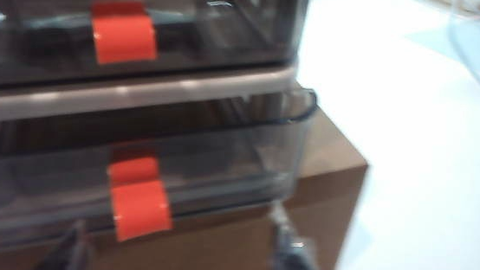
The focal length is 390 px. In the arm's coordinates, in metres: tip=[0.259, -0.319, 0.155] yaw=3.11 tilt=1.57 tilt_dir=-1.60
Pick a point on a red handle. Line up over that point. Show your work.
Red handle: at (139, 209)
Where the gripper would land: below the image
Offset right in the image ≈ -0.015 m
Offset up in the image ≈ 0.030 m
Image right, in the arm's axes = (cos(yaw), sin(yaw)) = (cos(3.11), sin(3.11)) = (-1.000, 0.032)
Image up, in the arm's axes = (-sin(yaw), cos(yaw)) = (-0.032, -1.000)
Move = offset right * image right + offset up * image up = -0.015 * (-1.000, 0.032) + 0.030 * (-0.032, -1.000) = (0.014, -0.030) m
Target = tip + move = (0.259, -0.319) + (0.014, -0.030) = (0.273, -0.349) m
Length of the move = sqrt(0.014^2 + (-0.030)^2) = 0.033 m
Already lined up (within 0.02 m)? 0.033 >= 0.02, so no
